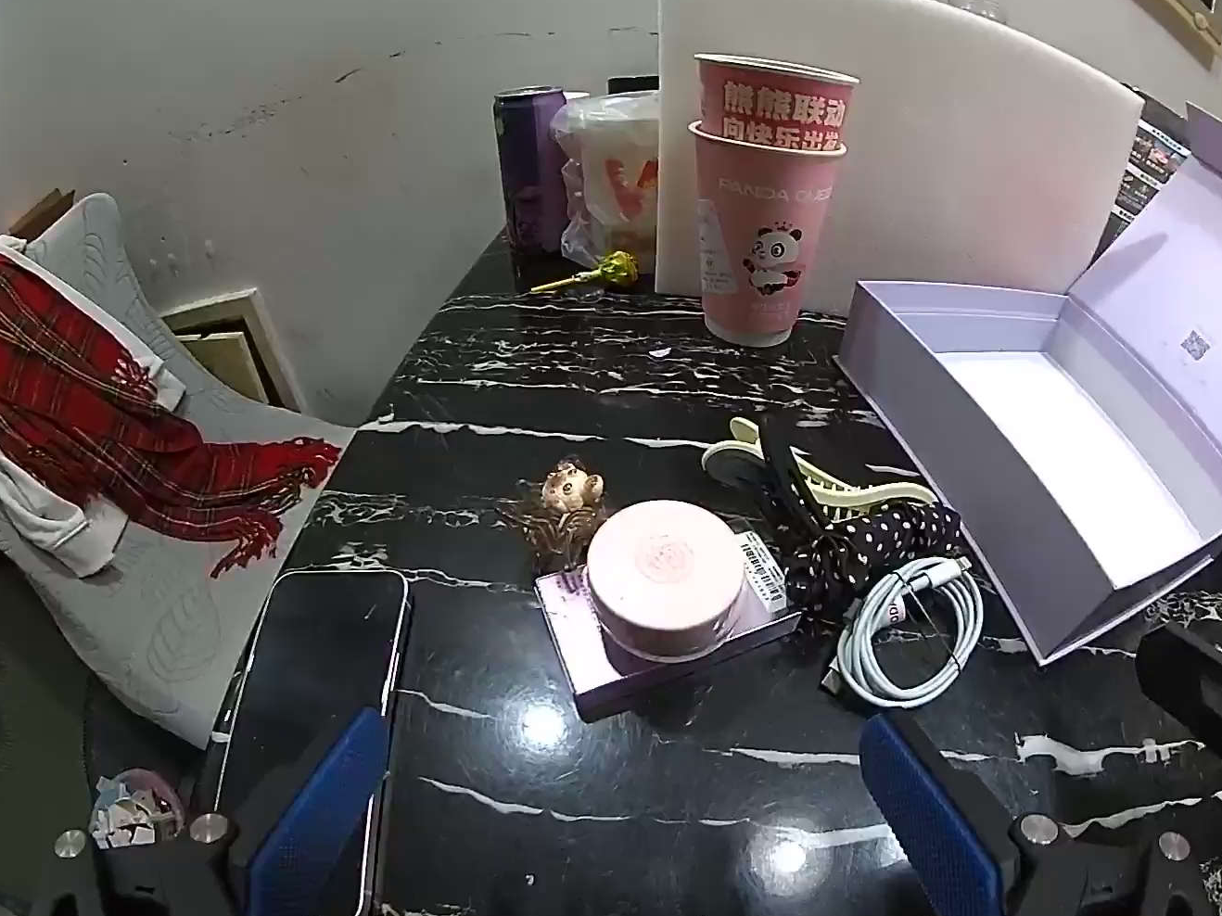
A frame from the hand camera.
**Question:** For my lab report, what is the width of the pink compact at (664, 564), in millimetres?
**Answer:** 48 mm

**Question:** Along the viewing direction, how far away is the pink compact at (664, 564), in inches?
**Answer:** 7.0 in

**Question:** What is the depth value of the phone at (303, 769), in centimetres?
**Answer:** 8.0 cm

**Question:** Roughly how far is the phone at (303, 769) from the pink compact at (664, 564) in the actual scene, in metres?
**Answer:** 0.123 m

